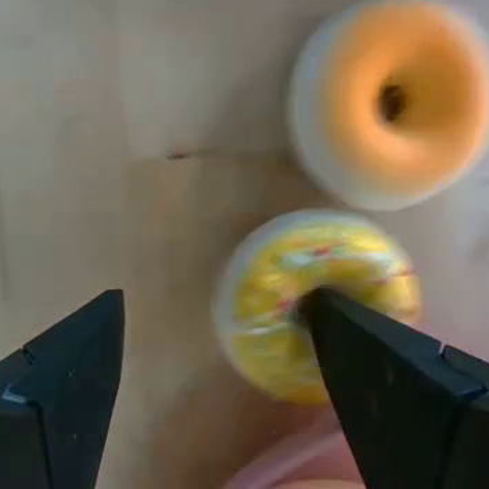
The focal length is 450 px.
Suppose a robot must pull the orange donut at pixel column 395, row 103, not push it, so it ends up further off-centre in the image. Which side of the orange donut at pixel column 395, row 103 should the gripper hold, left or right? right
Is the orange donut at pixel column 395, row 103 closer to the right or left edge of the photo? right
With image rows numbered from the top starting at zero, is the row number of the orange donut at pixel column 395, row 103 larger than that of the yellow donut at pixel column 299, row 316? no
